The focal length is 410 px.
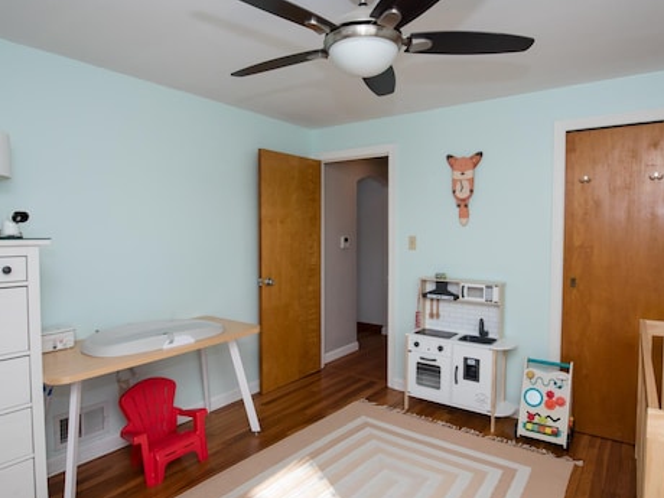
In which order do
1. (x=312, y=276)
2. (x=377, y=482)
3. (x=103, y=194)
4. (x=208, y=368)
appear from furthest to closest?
(x=312, y=276) → (x=208, y=368) → (x=103, y=194) → (x=377, y=482)

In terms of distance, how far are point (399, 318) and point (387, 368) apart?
626 mm

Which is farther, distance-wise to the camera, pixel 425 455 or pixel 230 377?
pixel 230 377

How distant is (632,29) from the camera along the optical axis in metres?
1.94

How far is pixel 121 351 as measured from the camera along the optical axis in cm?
215

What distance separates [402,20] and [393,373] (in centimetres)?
295

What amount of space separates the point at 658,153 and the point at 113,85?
135 inches

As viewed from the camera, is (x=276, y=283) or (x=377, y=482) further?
(x=276, y=283)

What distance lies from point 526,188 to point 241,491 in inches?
105

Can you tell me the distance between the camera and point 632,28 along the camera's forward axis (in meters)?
1.92

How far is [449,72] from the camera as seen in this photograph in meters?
2.52

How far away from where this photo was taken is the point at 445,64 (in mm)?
2391

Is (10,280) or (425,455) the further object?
(425,455)

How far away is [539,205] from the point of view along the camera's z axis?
288 cm

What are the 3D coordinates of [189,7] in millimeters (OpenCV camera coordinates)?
(-625, -1066, 1837)

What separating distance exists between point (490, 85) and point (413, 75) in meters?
0.58

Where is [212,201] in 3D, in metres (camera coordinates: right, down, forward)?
(-0.92, -0.37, 3.23)

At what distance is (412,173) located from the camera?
347 centimetres

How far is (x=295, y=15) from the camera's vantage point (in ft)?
4.29

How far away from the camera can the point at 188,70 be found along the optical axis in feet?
8.41

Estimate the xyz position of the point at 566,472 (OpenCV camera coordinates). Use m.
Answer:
(1.34, 1.28, 2.29)

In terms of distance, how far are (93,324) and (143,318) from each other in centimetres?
31

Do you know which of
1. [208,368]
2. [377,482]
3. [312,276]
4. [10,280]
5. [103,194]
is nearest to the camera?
[10,280]
